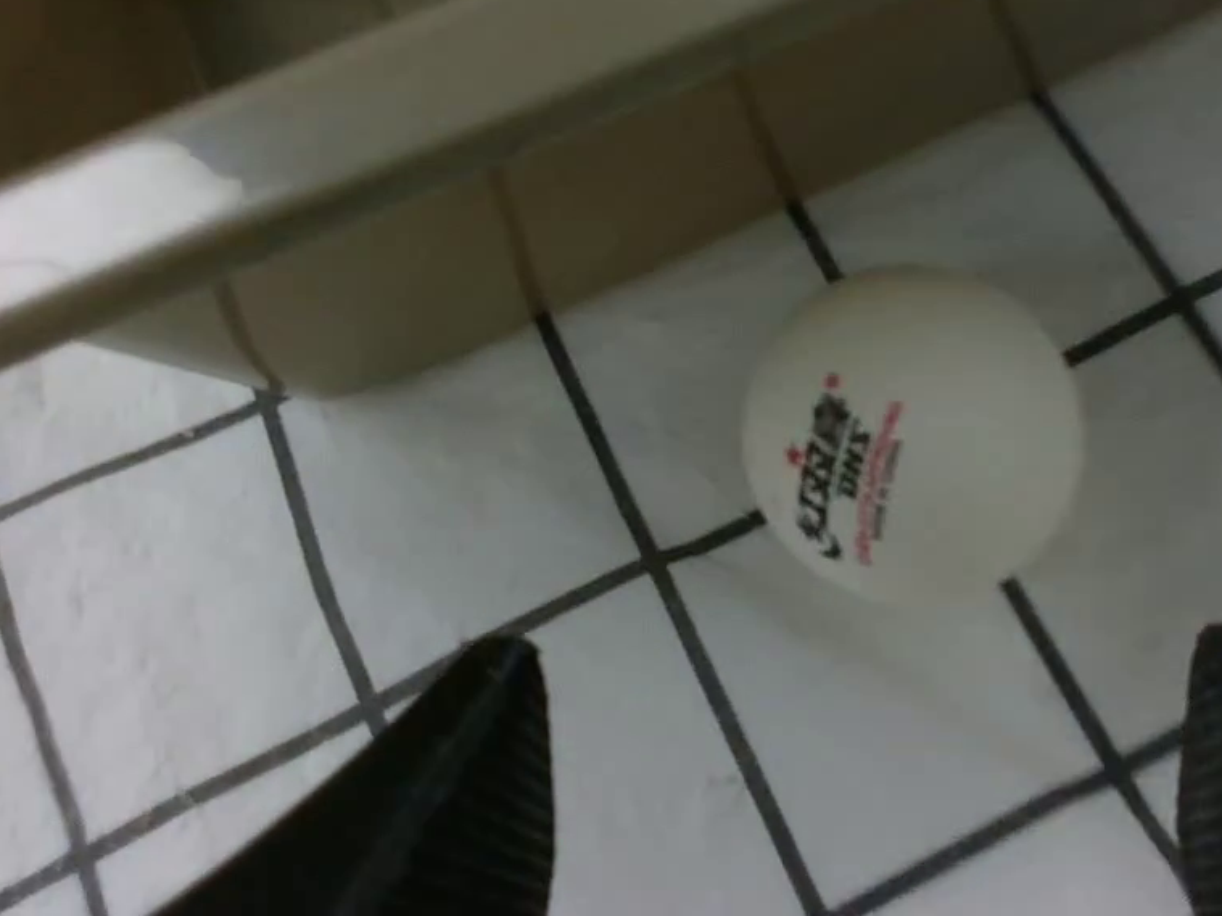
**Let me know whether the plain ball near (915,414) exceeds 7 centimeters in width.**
Nope

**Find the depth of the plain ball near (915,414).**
15.8 centimeters

